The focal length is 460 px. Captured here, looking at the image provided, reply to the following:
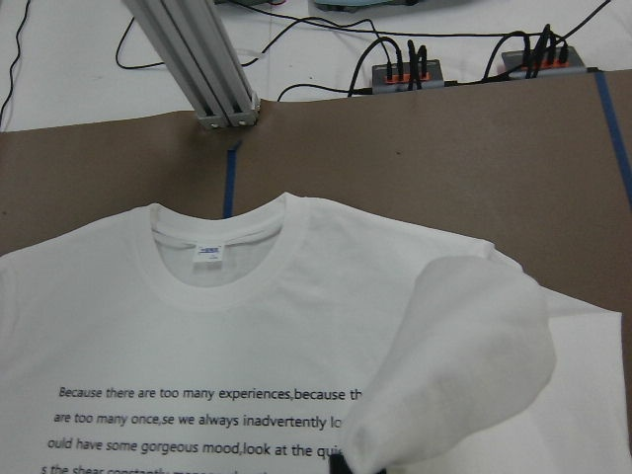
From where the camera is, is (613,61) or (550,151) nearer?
(550,151)

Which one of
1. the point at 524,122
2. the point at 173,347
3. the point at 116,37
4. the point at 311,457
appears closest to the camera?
the point at 311,457

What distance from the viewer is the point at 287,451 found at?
0.391 m

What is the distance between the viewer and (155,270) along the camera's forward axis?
1.561 feet

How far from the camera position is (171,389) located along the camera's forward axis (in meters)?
0.426

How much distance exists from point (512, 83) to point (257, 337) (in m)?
0.380

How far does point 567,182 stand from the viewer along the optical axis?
1.457 feet

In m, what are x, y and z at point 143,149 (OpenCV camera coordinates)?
(-0.204, -0.101, 0.537)

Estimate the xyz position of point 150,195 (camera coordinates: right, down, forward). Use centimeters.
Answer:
(-18.7, -4.6, 51.3)

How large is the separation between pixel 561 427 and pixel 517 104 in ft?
1.043

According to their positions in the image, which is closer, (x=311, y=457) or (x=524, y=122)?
(x=311, y=457)

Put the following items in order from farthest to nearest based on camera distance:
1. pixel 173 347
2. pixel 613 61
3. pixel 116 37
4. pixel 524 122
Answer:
pixel 116 37 > pixel 613 61 > pixel 524 122 > pixel 173 347

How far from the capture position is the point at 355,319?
0.425 m

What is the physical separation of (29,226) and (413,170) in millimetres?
436

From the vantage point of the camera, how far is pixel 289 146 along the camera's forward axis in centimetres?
50.8

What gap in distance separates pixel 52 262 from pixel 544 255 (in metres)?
0.504

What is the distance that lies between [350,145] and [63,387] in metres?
0.378

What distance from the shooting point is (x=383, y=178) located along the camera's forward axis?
0.476 metres

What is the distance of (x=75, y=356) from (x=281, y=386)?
0.213 metres

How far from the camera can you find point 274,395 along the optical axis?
0.411m

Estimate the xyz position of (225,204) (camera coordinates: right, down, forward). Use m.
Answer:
(-0.099, -0.033, 0.494)

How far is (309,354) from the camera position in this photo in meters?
0.419

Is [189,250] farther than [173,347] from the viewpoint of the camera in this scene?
Yes
